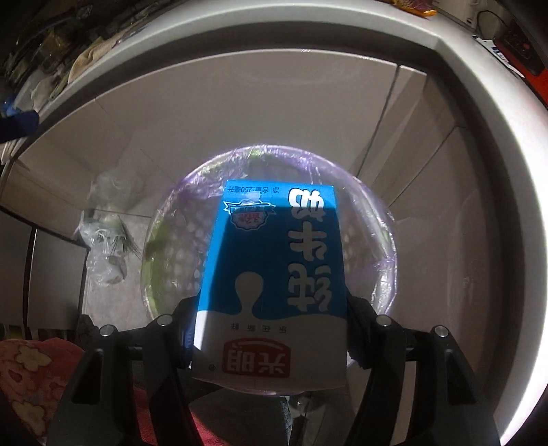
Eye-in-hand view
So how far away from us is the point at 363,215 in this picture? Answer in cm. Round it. Approx. 19 centimeters
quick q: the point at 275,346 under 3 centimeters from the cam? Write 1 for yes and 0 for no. 0
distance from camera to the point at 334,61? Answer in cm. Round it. Approx. 16 centimeters
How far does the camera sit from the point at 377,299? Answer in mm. Approx. 158 millimeters
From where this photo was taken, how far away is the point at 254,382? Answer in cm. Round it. Approx. 6 centimeters
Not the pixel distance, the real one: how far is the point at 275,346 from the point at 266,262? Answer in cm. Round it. Approx. 4 centimeters
